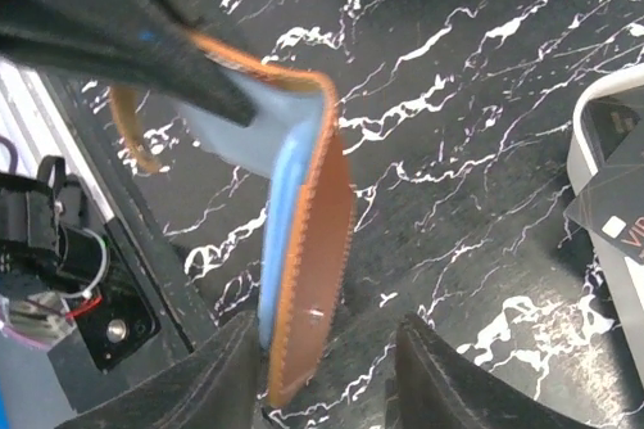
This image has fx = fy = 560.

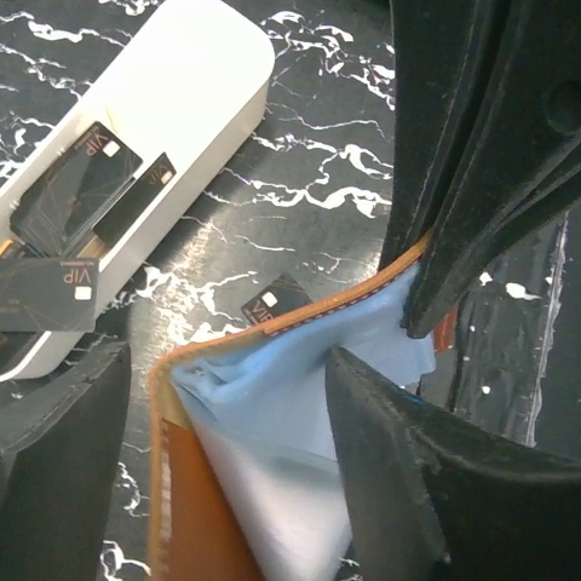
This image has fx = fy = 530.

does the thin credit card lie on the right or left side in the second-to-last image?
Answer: right
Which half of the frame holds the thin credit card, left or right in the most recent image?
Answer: left
